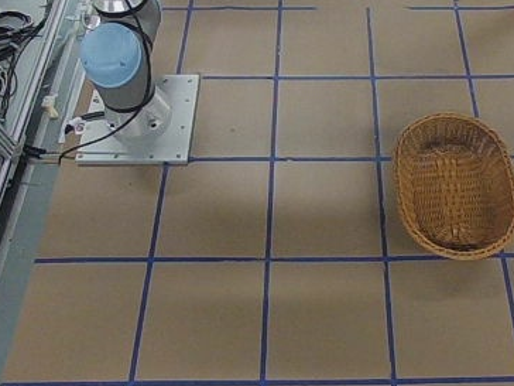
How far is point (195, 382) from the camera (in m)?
0.950
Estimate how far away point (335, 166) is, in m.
1.173
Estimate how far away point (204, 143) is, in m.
1.208
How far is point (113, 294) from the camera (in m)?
1.028
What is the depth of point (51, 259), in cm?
106.3
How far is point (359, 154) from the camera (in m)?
1.188
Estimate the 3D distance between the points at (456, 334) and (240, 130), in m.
0.653
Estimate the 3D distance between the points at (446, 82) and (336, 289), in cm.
59.9
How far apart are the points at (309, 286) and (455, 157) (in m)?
0.433
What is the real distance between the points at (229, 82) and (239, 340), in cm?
63.5
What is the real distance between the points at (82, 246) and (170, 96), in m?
0.401
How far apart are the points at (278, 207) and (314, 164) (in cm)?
13.3
